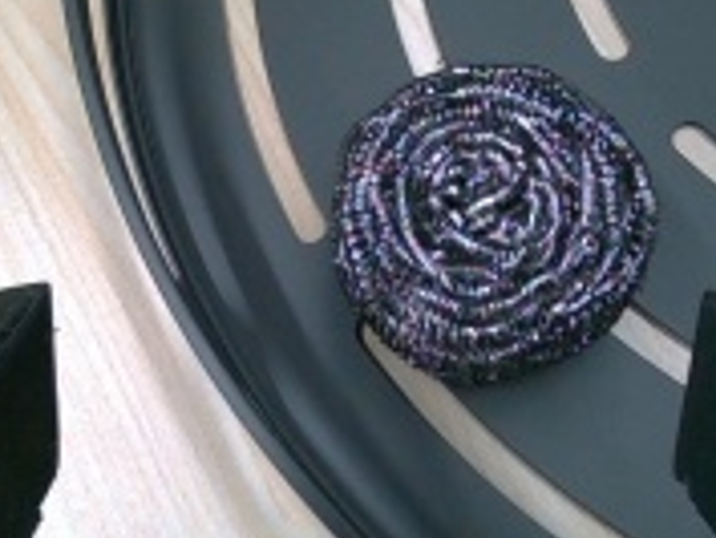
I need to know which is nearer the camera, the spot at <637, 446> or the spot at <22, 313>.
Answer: The spot at <22, 313>, I think.
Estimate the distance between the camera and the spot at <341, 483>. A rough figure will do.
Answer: About 182 mm from the camera.
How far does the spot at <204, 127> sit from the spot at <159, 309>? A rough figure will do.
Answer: About 44 mm, straight-line.
